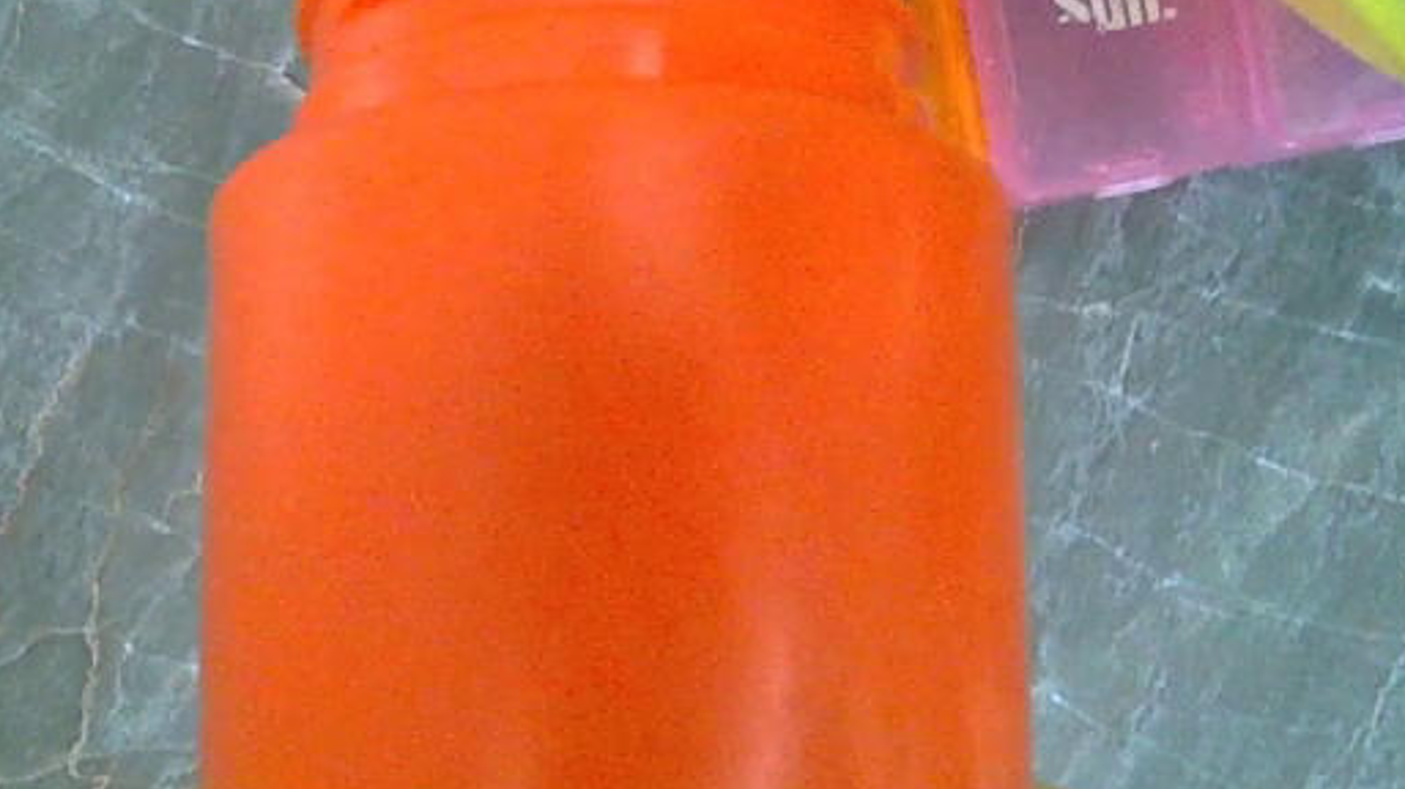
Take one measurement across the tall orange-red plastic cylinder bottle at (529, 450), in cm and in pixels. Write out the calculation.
True size ≈ 4.8 cm
Edge pixels: (209, 450), (1020, 450)
Size in pixels = 1020 - 209 = 811 px
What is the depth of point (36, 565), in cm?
14.1
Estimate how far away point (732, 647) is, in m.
0.054
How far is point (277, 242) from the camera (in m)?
0.059
